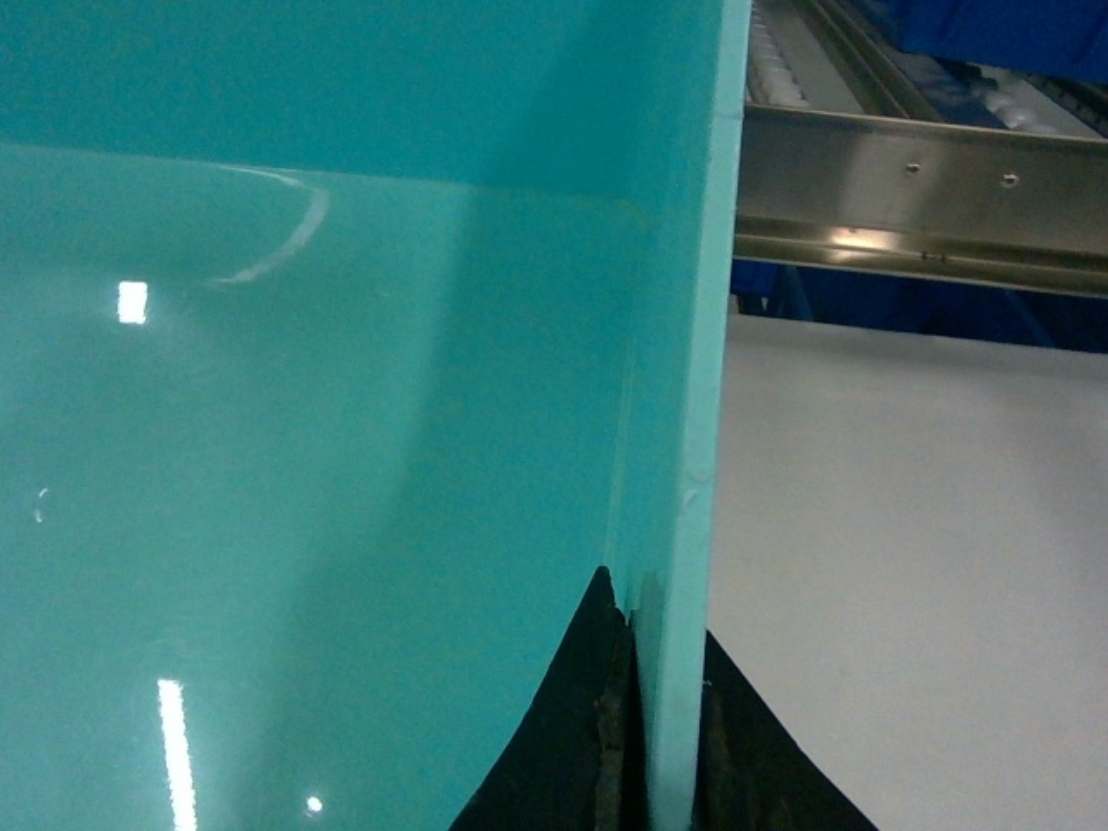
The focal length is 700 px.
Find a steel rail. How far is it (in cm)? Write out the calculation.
Location: (920, 191)
Edge pixels: (918, 276), (934, 123)
Size in pixels = sqrt((934 - 918)^2 + (276 - 123)^2) = 154 px
Physical size: about 10.5 cm
Depth = focal length * physical size / size in pixels = 700 * 10.5 / 154 = 47.7 cm
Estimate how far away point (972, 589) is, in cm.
43.1
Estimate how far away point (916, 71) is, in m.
0.55
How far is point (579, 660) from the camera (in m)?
0.08
